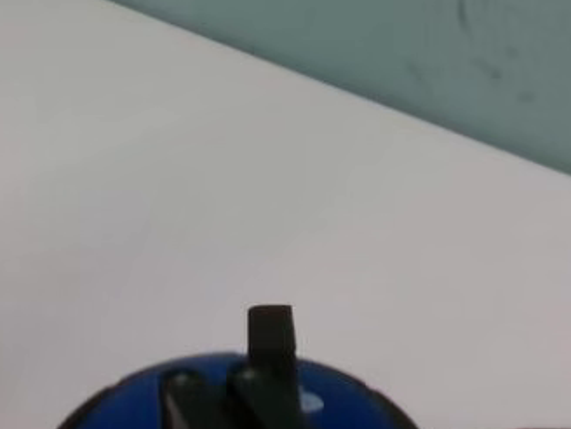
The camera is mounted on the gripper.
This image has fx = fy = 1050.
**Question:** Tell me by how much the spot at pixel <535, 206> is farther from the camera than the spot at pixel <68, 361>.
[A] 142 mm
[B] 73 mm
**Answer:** [B]

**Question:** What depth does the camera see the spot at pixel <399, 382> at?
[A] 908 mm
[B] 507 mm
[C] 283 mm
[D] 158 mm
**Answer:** [C]

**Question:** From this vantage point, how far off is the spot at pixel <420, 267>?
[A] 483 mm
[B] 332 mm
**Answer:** [B]

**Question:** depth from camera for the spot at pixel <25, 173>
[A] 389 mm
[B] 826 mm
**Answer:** [A]

